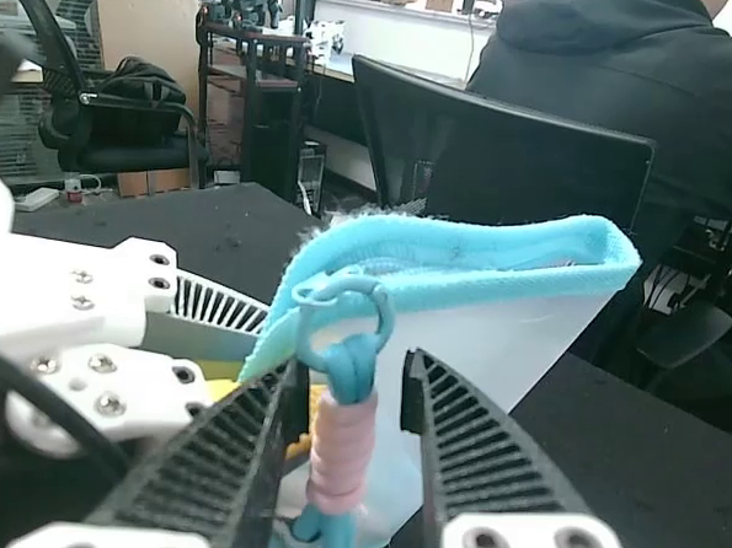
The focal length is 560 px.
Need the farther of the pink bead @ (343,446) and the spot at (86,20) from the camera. spot at (86,20)
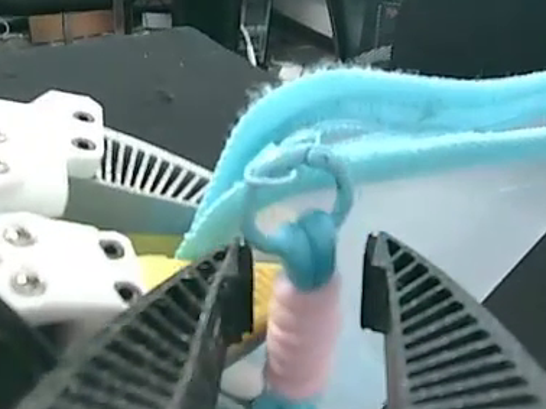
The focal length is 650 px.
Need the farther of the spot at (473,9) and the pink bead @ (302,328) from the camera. spot at (473,9)
